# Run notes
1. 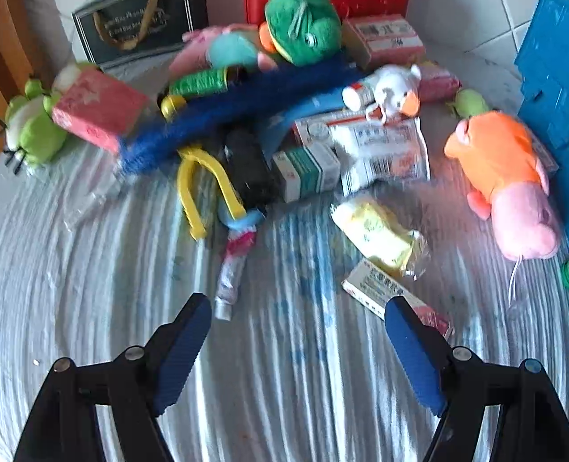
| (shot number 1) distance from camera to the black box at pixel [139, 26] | 14 inches |
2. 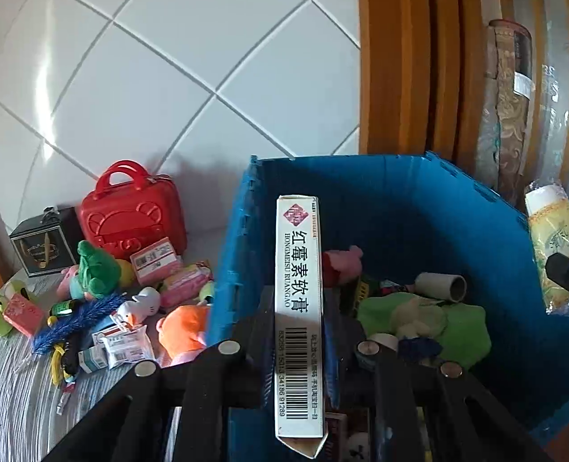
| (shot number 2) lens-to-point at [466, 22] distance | 22 inches |
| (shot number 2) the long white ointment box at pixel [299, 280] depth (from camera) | 4 inches |
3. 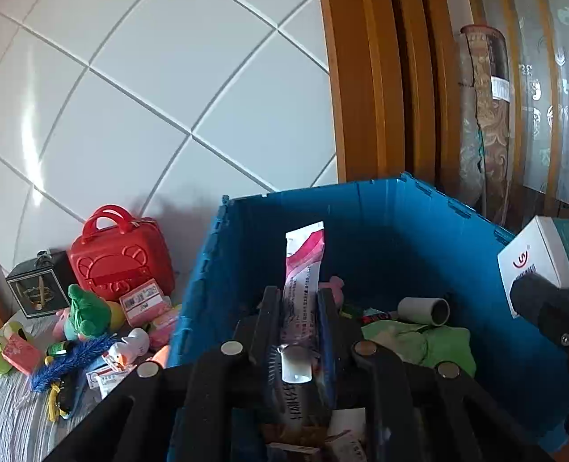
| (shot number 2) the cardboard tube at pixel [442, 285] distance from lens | 16 inches |
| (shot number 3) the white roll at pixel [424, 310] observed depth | 16 inches |
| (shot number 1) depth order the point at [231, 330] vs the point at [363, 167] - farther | the point at [363, 167] |
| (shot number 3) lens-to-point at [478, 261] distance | 14 inches |
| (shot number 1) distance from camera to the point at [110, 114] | 10 inches |
